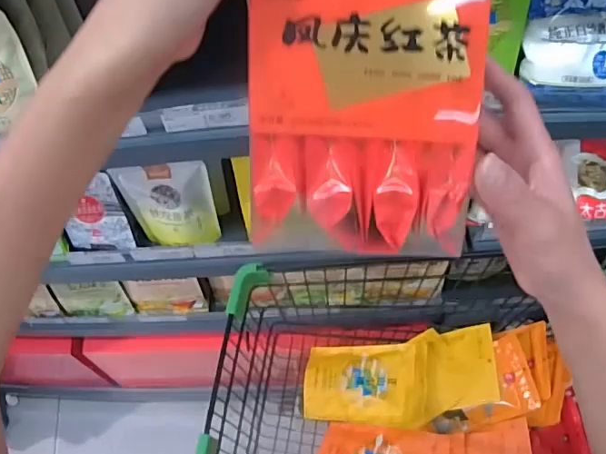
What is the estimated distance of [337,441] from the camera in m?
0.901

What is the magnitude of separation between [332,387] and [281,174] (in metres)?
0.761

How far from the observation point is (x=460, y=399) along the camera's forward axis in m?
0.891

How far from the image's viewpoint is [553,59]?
55.8 cm

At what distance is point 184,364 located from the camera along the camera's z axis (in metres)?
1.146

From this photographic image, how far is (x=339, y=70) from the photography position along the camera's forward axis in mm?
231

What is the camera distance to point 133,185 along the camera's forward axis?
76.5 centimetres

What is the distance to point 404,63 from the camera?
22.8 centimetres

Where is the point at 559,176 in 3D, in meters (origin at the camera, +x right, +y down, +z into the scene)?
(0.133, -0.026, 0.269)

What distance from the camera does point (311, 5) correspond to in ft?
0.720

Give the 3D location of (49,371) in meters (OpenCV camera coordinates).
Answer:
(-0.738, 0.422, 1.475)

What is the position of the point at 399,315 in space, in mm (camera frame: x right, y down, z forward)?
(168, 154, 963)

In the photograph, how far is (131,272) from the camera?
90.8cm

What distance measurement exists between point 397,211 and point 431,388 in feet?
2.356
